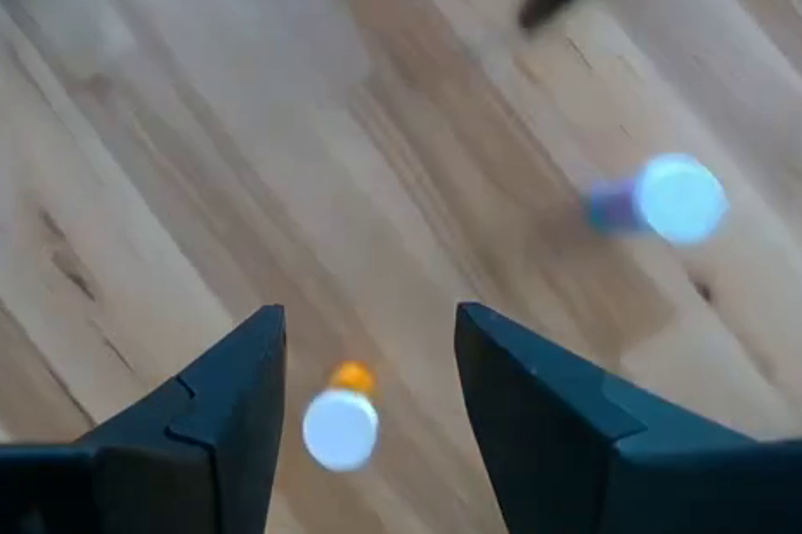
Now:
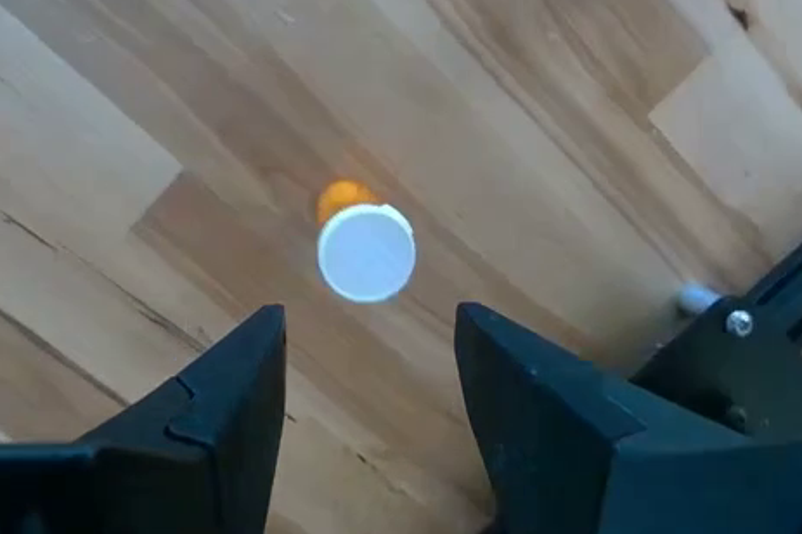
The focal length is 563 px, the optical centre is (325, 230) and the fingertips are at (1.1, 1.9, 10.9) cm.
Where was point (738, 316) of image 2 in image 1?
out of view
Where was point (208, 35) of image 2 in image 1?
[271, 236]
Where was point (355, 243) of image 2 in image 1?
[331, 422]
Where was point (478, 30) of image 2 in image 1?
[473, 262]
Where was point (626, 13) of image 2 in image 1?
[601, 271]
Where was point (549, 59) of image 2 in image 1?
[531, 295]
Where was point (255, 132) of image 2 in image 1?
[292, 313]
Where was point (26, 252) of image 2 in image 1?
[113, 368]
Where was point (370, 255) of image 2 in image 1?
[340, 434]
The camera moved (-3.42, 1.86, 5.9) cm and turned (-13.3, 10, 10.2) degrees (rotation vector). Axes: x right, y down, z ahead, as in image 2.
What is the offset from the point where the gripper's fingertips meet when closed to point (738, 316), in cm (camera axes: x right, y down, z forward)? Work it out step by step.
In image 1: out of view, so can't triangulate
Estimated depth: about 19.9 cm
Right of the camera: about 14.8 cm
Down from the camera: about 3.1 cm
Offset = (right, down, depth) - fingertips = (14.8, 3.1, 19.9) - (1.1, 1.9, 10.9) = (13.7, 1.2, 9.0) cm
Between the fingers? no
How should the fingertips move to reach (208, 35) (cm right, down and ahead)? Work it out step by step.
In image 1: (271, 236)
Lens distortion: small
Corrected for the turn = (271, 236) rotated by (13.3, -10, -10.2) degrees = (157, 121)
Parallax in y = 121 - 35 = 86 px
Pixels from centre = 121 - 230 = -109 px
Depth = (focal length * move down - pixels from centre * move ahead) / parallax = (563 * 1.86 - (-109) * 5.9) / 86 = (1047.18 - (-643.1)) / 86 = 1690.28 / 86 = 19.7 cm
Right of the camera = (x - centre x) * depth / focal length = (208 - 325) * 19.7 / 563 = -4.1 cm
Down from the camera = (y - centre y) * depth / focal length = (35 - 230) * 19.7 / 563 = -6.8 cm
Offset = (right, down, depth) - fingertips = (-4.1, -6.8, 19.7) - (1.1, 1.9, 10.9) = (-5.2, -8.7, 8.8) cm
Between the fingers? no
